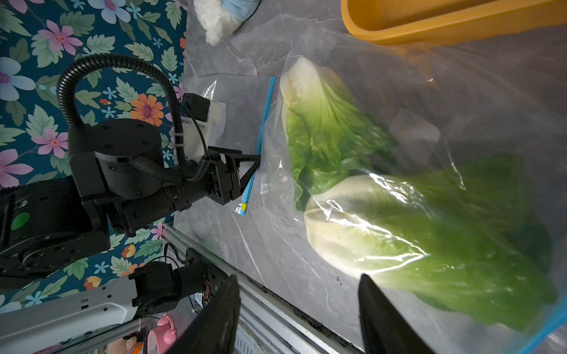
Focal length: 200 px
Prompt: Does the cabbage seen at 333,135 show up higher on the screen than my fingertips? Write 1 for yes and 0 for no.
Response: 1

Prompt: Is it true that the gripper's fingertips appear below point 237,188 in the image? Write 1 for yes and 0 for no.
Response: 1

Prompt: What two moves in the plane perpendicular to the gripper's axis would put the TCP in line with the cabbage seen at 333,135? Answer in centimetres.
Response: 3.6 to the right, 3.5 up

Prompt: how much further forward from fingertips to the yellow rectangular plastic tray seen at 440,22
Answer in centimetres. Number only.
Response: 13.0

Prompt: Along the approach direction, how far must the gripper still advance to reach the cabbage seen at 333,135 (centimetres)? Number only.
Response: 11.5

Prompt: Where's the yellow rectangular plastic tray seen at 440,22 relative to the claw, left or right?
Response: right

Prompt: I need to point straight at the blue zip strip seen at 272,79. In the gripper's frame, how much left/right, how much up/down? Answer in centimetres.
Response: 4.1 to the left, 6.8 up

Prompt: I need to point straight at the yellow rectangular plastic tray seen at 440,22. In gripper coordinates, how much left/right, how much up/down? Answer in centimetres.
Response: 11.6 to the right, 11.8 up

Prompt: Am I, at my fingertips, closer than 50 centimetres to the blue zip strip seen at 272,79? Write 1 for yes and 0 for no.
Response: 1

